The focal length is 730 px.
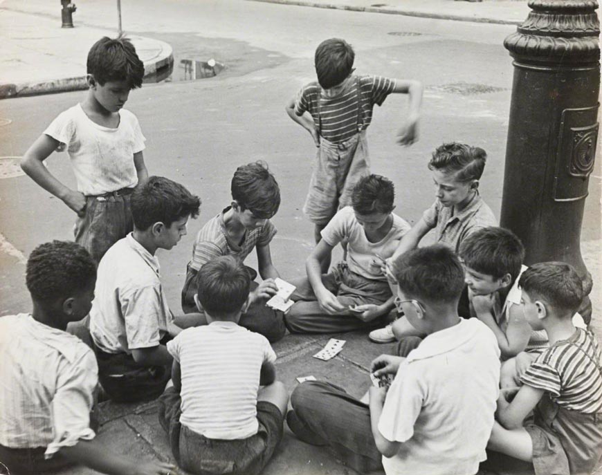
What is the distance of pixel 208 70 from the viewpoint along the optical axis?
1352cm

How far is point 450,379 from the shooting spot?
8.56 feet

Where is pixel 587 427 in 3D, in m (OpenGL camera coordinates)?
(1.15, -0.76, -2.94)

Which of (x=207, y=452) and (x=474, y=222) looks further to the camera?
(x=474, y=222)

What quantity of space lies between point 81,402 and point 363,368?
1.75m

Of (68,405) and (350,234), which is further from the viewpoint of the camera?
(350,234)

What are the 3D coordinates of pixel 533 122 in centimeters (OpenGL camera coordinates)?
(125, 62, -396)

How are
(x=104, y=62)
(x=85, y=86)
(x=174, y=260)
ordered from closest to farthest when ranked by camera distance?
(x=104, y=62), (x=174, y=260), (x=85, y=86)

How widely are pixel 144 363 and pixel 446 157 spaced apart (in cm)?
186

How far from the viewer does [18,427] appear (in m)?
2.70

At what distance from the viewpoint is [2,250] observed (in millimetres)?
5664

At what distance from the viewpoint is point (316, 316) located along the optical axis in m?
4.35

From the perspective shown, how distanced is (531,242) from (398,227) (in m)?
0.77

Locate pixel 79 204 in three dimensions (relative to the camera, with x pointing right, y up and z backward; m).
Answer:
(-1.21, 0.18, -4.01)

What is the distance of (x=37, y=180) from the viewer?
12.9 feet

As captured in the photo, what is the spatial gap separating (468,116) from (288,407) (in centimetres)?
688

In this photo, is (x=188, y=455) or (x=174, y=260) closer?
(x=188, y=455)

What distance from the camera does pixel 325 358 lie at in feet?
13.4

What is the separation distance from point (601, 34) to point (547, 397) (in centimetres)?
201

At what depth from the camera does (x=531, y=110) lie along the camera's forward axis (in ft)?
13.0

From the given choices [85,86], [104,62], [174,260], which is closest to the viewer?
[104,62]

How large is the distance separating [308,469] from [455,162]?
175cm

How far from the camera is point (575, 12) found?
3820 mm
